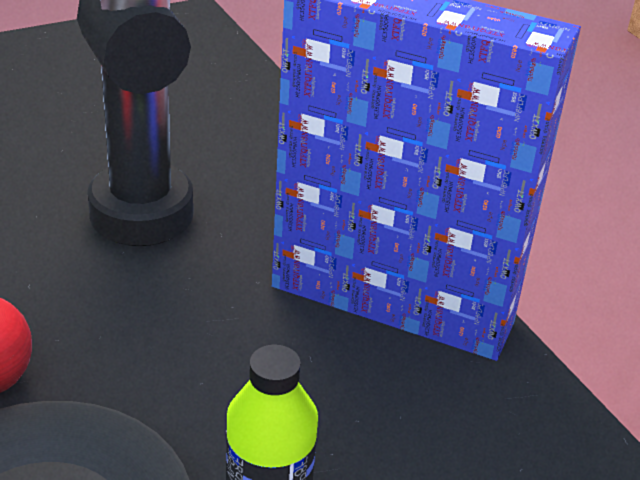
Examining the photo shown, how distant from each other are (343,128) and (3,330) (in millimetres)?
288

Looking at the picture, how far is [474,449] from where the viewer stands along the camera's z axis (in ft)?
2.67

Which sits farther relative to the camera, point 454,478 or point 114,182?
point 114,182

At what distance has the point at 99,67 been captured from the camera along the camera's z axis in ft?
4.01

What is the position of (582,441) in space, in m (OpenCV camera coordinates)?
(0.197, 0.151, 0.826)

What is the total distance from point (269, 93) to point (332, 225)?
0.36 meters

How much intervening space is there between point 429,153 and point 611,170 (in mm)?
2081

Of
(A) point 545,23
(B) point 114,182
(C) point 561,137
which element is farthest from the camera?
(C) point 561,137

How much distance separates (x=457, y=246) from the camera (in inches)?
33.08

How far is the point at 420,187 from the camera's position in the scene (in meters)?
0.82

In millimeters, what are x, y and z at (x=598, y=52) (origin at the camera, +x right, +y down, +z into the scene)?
(828, -558, 3278)

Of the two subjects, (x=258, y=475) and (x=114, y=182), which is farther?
(x=114, y=182)

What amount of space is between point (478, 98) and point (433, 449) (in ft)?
0.85

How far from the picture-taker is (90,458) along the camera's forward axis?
0.78 meters

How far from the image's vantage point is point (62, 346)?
0.87 metres

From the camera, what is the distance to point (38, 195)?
102.9 cm

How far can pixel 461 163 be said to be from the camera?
0.80m
